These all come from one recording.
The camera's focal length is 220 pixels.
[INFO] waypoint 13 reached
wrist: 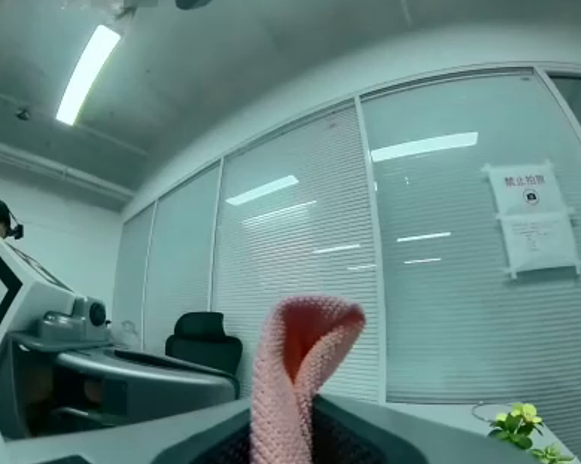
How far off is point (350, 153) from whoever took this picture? Maybe 1.14 m.
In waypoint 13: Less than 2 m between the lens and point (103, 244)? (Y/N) N
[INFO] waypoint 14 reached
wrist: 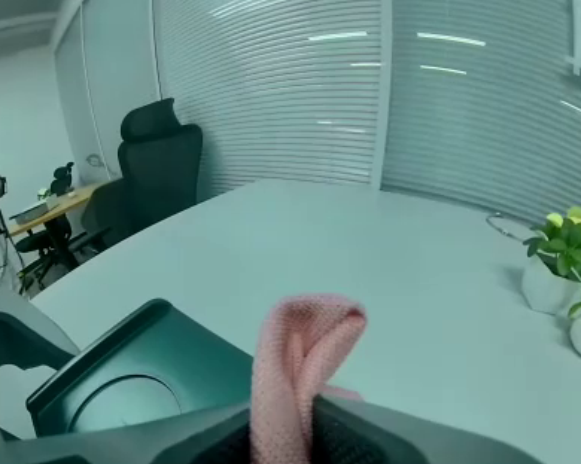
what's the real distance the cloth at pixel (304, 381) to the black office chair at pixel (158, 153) 1.17 m or so.
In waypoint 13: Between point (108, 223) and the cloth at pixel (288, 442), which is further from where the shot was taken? Farther: point (108, 223)
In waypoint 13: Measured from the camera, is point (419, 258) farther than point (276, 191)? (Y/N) N
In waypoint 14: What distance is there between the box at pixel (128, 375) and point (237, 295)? I get 0.17 m.
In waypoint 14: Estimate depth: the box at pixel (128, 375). It's 0.11 m away.
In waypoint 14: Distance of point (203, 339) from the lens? Estimated at 0.14 m.
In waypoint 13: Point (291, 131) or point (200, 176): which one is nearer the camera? Point (291, 131) is closer to the camera.
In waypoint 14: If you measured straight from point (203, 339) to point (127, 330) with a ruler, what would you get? About 0.06 m.
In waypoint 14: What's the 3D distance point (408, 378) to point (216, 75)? Straight line: 1.12 m.
